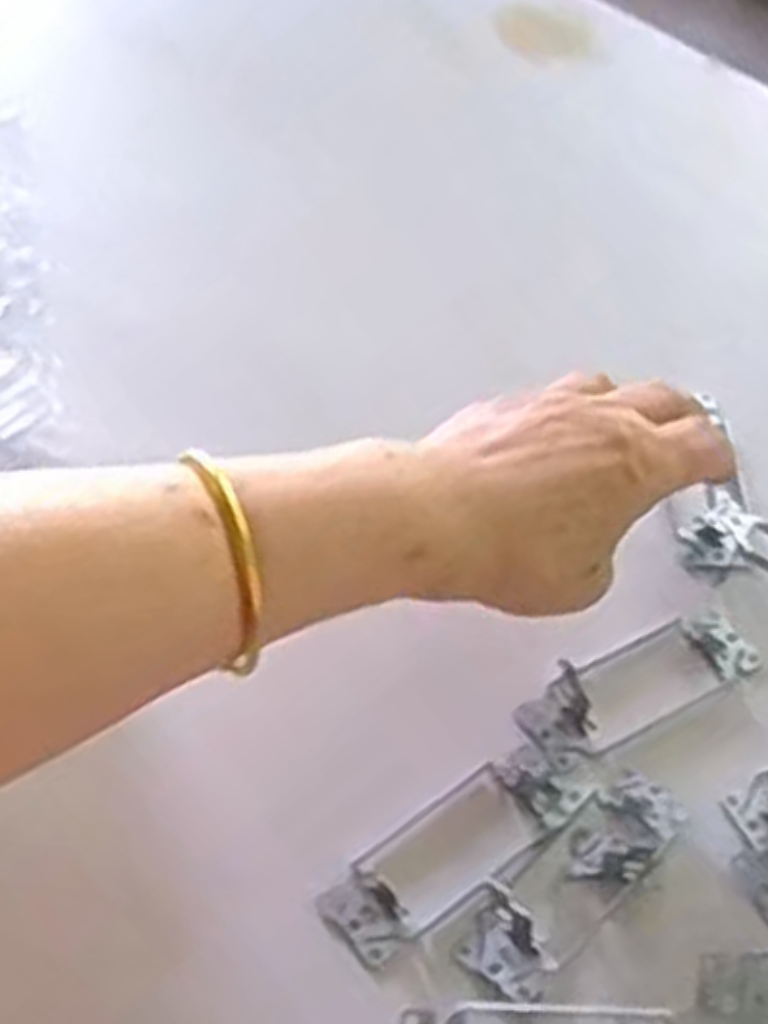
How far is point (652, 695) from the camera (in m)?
0.566
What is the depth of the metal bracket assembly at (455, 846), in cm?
52.1
